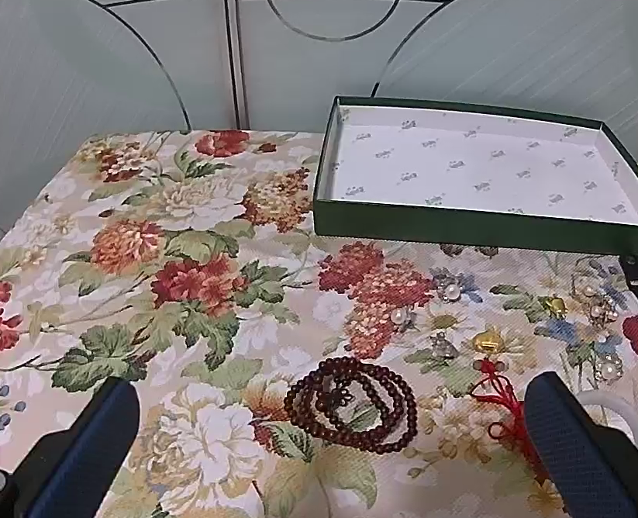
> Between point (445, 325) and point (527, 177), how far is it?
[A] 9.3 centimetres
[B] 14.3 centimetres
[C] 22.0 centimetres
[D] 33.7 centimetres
C
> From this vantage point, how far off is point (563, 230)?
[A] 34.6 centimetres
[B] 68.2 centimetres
A
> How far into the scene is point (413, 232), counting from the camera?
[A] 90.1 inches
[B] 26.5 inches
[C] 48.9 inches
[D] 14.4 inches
D
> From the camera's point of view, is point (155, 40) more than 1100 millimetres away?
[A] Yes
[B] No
B
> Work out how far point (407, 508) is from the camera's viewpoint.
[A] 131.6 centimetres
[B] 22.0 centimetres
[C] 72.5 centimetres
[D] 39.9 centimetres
B
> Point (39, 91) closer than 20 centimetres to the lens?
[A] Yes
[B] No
B
